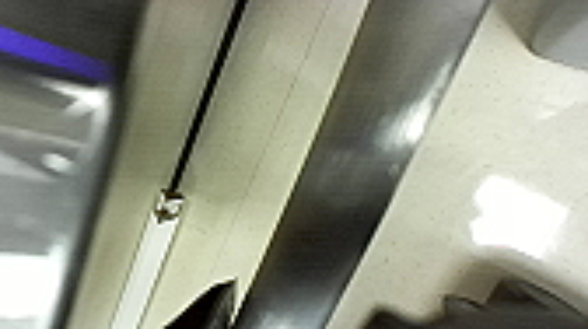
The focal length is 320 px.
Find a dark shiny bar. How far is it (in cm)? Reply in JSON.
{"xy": [369, 166], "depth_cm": 13.4}
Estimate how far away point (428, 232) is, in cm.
70.2
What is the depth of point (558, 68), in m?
0.62
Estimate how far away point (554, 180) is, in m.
0.63
